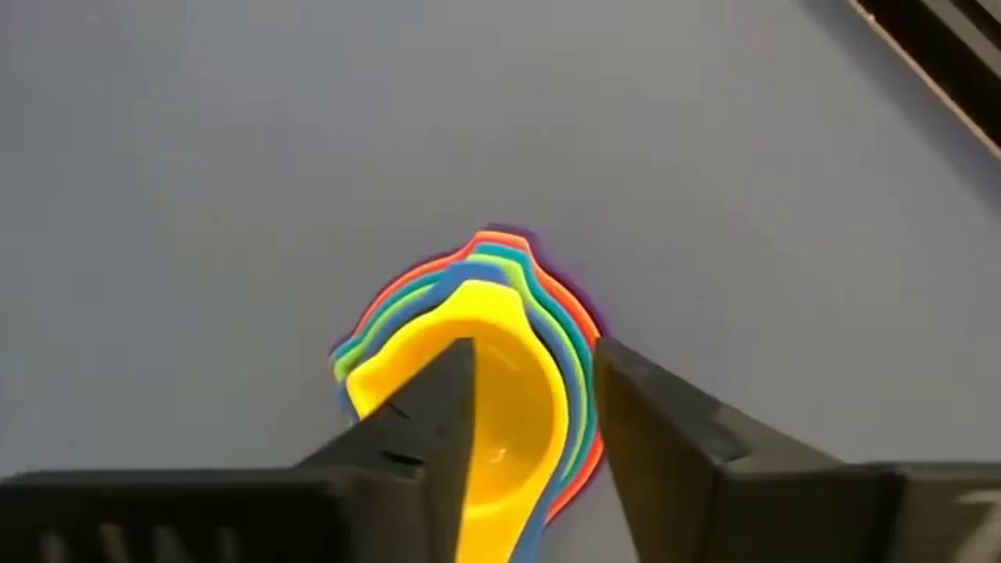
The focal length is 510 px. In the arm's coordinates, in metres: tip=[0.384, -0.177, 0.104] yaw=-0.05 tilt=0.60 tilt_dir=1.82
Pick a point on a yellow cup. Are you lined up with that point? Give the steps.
Yellow cup: at (501, 393)
Spot straight below the gripper: (559, 375)
Gap right in the picture ≈ -0.017 m
Gap up in the picture ≈ -0.005 m
Picture right, in the arm's axes = (cos(yaw), sin(yaw)) = (cos(-0.05), sin(-0.05)) = (0.999, -0.050)
Picture up, in the arm's axes = (-sin(yaw), cos(yaw)) = (0.050, 0.999)
Move = gap right × picture right + gap up × picture up = -0.017 × (0.999, -0.050) + (-0.005) × (0.050, 0.999) = (-0.017, -0.004) m
Goal = tip + move = (0.384, -0.177) + (-0.017, -0.004) = (0.367, -0.181) m
Distance to move = √((-0.017)² + (-0.004)²) = 0.017 m
Lined up (within 0.02 m)? 0.017 < 0.02, so yes
